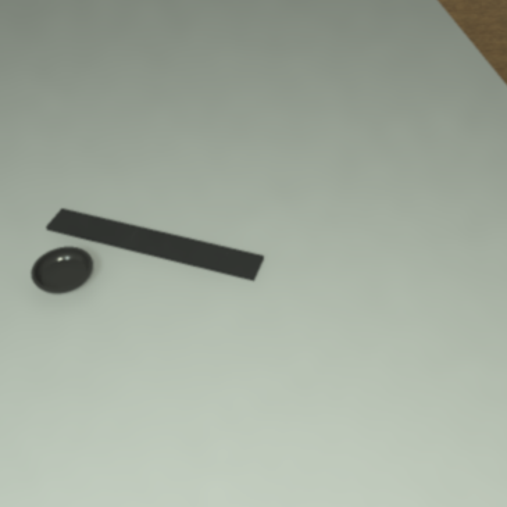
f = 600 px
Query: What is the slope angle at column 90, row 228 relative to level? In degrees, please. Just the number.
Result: 0
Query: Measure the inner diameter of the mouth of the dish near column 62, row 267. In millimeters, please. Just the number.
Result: 45
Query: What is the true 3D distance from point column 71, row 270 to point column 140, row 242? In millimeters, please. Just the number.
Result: 64
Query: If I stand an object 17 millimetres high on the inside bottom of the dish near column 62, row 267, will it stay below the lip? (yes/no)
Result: No
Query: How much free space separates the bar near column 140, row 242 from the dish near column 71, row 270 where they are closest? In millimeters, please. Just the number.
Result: 21
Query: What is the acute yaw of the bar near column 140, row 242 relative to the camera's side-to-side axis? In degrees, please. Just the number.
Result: 19
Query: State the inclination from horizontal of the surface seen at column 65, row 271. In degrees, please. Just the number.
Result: 0
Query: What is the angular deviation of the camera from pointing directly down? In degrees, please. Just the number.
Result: 44
